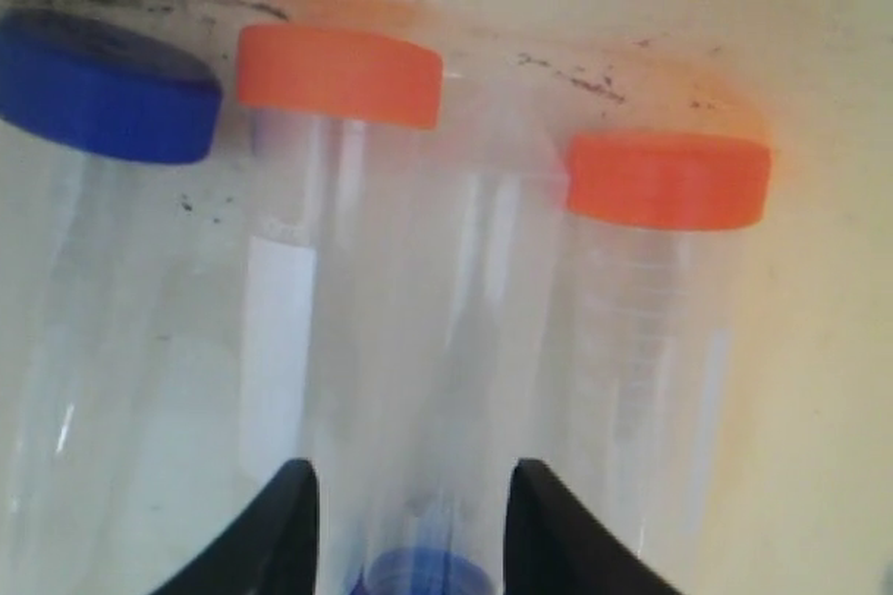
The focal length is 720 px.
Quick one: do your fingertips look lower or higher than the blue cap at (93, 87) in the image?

Lower.

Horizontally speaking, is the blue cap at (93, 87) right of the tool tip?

No.

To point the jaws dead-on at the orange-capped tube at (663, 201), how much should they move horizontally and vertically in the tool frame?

Right 1.6 in, up 1.9 in.

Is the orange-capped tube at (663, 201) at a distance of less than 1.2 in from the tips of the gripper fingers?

No.

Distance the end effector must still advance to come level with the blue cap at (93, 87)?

Approximately 0.4 in.

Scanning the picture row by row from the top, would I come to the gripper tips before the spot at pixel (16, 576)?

Yes.

